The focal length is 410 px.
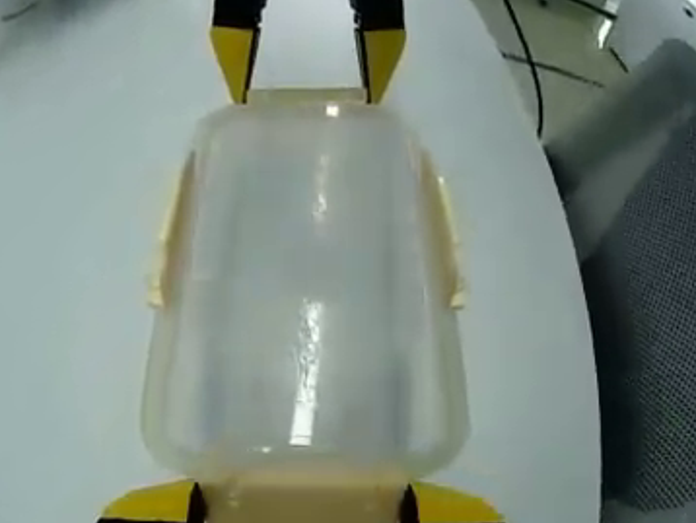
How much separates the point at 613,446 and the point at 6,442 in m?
0.416

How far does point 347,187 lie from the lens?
22.9 cm

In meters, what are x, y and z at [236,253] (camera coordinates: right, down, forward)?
(-0.058, -0.004, 0.208)

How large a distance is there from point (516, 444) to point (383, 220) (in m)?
0.152

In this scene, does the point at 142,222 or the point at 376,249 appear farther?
the point at 142,222

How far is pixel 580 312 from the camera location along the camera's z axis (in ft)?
0.852

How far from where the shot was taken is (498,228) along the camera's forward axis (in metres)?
0.285

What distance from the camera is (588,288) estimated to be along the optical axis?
300 millimetres

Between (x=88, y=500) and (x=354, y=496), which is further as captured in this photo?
(x=88, y=500)

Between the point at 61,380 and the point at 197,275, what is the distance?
119mm

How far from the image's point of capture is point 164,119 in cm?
31.3

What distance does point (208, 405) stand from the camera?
0.174m

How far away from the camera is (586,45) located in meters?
2.210

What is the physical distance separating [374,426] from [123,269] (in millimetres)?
186

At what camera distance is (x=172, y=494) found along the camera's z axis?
0.089 meters

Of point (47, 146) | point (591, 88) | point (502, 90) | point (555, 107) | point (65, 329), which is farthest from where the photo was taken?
point (591, 88)

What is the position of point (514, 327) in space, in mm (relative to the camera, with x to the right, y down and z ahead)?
(108, 40, 249)

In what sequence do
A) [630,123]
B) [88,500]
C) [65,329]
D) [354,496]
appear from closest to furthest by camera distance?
[354,496] < [88,500] < [65,329] < [630,123]

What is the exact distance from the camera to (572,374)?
0.777 ft

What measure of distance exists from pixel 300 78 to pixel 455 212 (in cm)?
18.7

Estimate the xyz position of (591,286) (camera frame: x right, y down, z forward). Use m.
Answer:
(0.202, 0.016, 0.297)

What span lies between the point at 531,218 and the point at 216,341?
241 millimetres

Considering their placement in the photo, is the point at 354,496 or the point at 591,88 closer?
the point at 354,496
